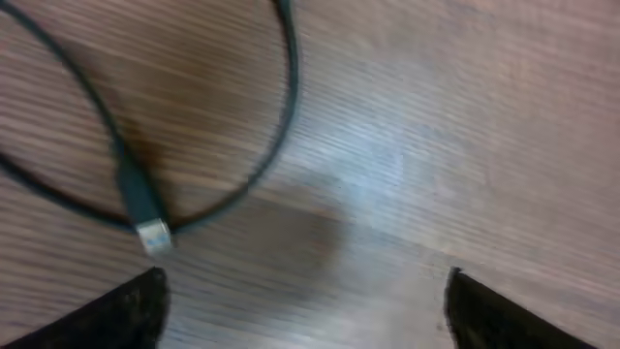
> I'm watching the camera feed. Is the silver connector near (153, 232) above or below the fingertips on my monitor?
above
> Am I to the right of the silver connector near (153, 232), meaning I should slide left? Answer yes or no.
yes
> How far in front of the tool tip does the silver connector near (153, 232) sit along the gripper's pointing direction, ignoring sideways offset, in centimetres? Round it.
approx. 4 centimetres
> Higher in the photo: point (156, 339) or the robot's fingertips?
the robot's fingertips
